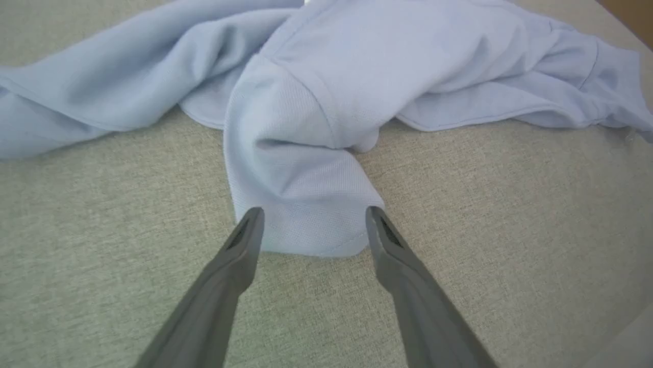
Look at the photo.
Estimate the camera's range to the garment seen at x=408, y=61. A rough figure will do.
13 centimetres
Determine whether the surface at x=213, y=18 is located at a distance greater than 8 centimetres from the camera. Answer yes or no.
Yes
Range to the surface at x=202, y=49? A rough figure will do.
14 centimetres
Which one's further back, the surface at x=139, y=136 or the surface at x=88, y=84?
The surface at x=139, y=136
How far is the surface at x=74, y=65 from me, looking through this camera? A rough figure will do.
12 centimetres
